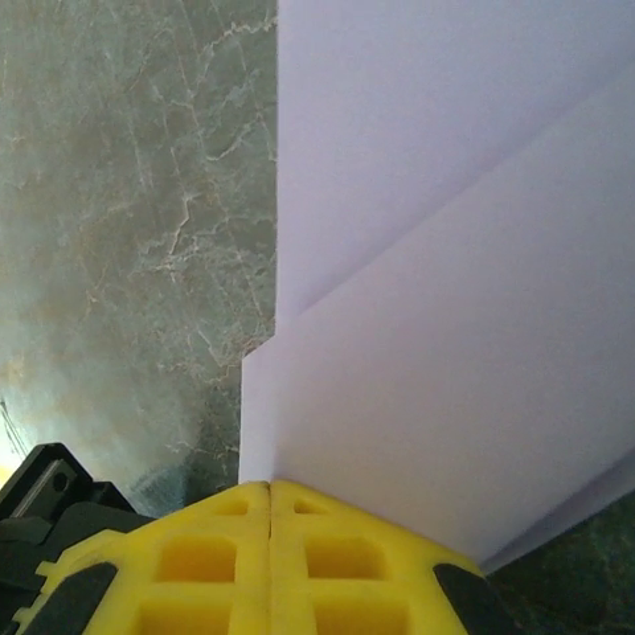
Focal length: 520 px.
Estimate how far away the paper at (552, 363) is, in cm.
5.9
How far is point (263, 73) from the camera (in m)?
0.090
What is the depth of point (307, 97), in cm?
8.2
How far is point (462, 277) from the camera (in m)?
0.063
